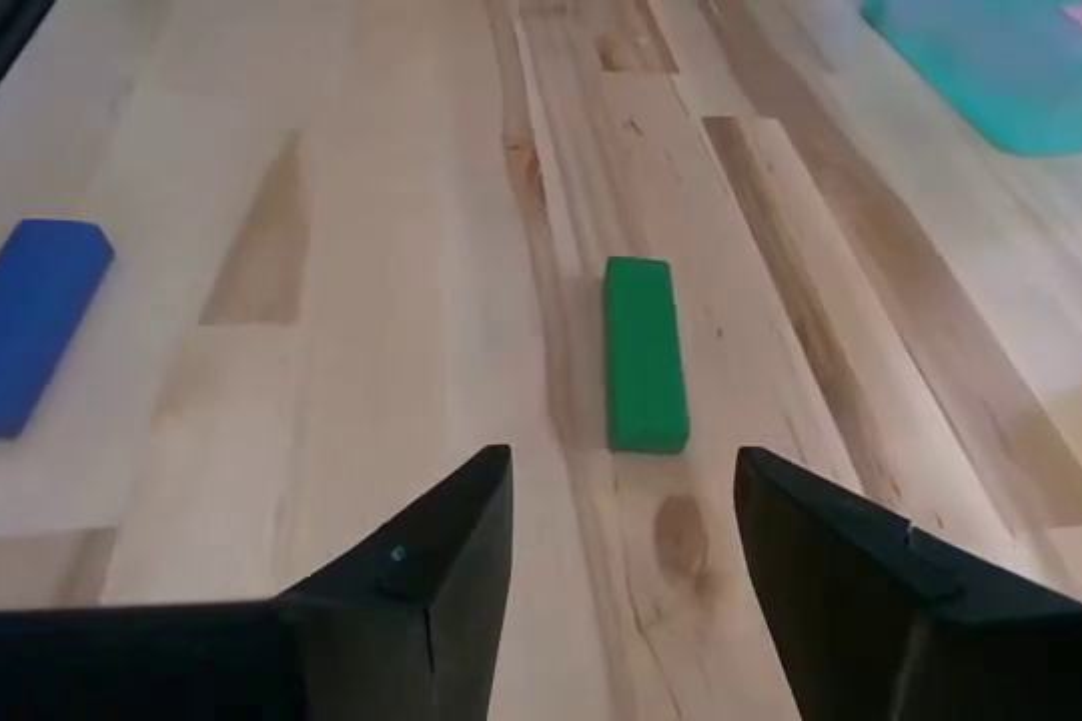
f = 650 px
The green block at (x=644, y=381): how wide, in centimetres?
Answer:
Width-wise, the green block at (x=644, y=381) comes in at 2.5 centimetres.
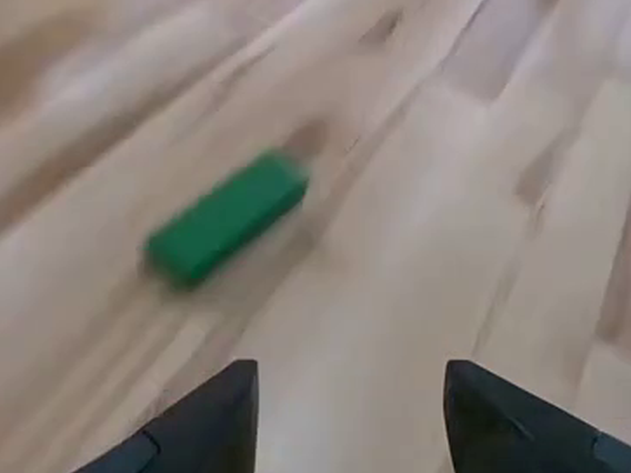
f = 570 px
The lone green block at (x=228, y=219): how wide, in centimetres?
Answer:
Width-wise, the lone green block at (x=228, y=219) comes in at 2.6 centimetres.
